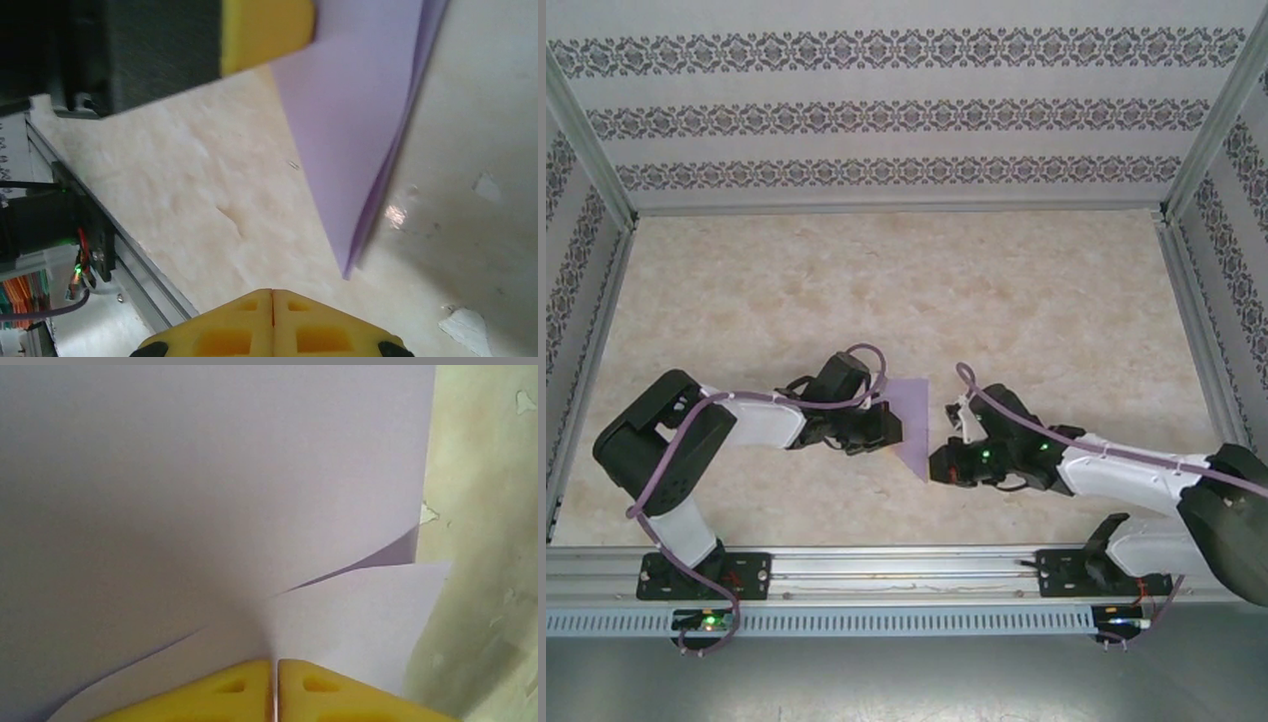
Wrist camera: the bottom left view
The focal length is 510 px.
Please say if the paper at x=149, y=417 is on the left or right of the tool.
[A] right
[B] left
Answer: [B]
